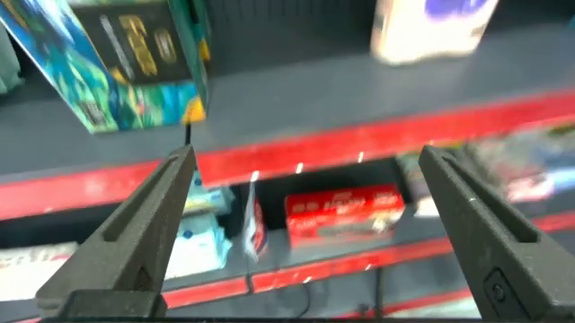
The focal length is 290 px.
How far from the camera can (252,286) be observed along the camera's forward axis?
2.187 ft

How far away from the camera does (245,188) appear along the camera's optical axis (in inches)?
31.17

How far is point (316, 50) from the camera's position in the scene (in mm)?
448

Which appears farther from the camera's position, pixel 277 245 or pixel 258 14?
pixel 277 245

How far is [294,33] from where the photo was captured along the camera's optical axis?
0.485 meters

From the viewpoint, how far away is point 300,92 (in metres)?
0.382

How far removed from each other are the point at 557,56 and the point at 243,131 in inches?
17.09

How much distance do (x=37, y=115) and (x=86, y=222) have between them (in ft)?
1.732

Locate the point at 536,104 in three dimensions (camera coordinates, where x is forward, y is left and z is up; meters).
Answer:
(0.351, -0.306, 0.076)

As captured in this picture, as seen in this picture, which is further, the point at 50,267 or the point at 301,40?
the point at 50,267

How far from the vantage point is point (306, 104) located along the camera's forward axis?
0.364 m

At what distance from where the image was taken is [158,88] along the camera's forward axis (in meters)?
0.315

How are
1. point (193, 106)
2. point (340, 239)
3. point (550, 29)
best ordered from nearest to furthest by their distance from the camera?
point (193, 106)
point (550, 29)
point (340, 239)

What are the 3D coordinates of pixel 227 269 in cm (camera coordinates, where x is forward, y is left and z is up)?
(66.3, 12.6, -23.1)

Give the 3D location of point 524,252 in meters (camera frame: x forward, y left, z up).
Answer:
(0.072, -0.060, -0.021)

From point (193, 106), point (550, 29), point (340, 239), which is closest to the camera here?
point (193, 106)

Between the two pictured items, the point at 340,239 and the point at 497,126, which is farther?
the point at 340,239

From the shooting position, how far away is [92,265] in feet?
0.228

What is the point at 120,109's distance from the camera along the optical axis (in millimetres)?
332

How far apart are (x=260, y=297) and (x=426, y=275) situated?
584mm

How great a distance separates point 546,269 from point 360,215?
0.549 m

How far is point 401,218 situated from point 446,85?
424 millimetres

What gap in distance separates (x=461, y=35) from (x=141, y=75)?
403 millimetres
